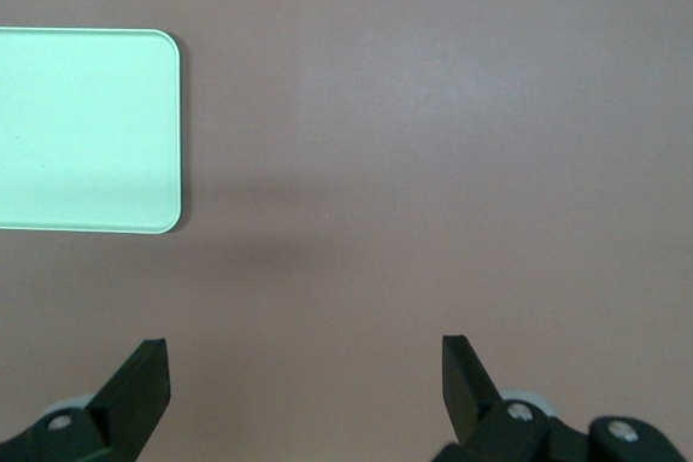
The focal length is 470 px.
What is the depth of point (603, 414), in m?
0.631
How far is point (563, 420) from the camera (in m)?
0.635
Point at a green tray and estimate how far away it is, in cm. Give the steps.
Location: (64, 135)
Opposite edges: (64, 29), (64, 229)
Span in pixels = 229 - 29 = 200 px
True span ≈ 26.7 cm
Distance from the camera = focal length × true span / span in pixels = 470 × 26.7 / 200 = 62.7 cm
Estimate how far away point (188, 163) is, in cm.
61.8
